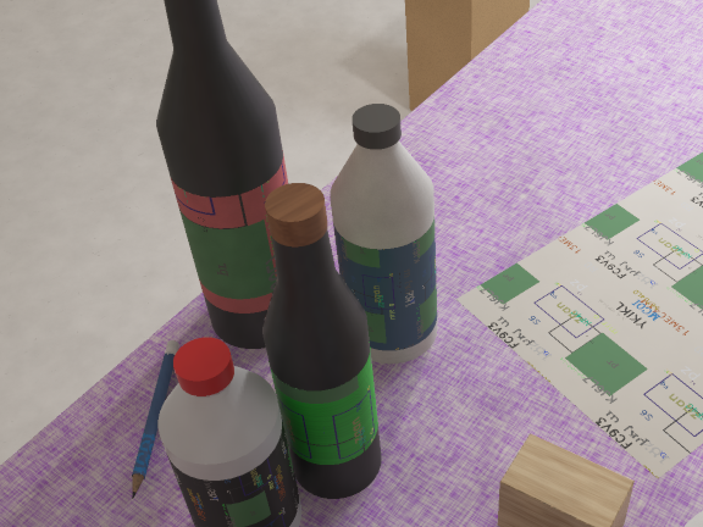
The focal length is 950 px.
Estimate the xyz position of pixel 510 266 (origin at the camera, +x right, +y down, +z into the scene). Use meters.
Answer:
(0.128, 0.002, 0.761)

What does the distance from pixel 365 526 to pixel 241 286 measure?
0.187 meters

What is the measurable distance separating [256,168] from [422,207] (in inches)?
4.27

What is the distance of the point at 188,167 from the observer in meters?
0.604

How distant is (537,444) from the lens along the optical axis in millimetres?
578

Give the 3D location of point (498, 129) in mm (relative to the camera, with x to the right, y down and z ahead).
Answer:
(138, -126, 890)

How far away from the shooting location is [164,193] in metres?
1.884

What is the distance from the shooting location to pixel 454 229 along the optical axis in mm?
797

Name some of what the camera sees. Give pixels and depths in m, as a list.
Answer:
- bottle (387,237): 0.610 m
- pen (153,416): 0.673 m
- block (564,503): 0.547 m

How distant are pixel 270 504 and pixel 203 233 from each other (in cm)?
18.8

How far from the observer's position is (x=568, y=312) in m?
0.720

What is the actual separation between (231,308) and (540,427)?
0.235 meters

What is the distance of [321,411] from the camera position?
0.556 metres

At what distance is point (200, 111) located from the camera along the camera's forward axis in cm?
58.2

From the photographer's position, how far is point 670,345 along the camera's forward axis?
27.10 inches
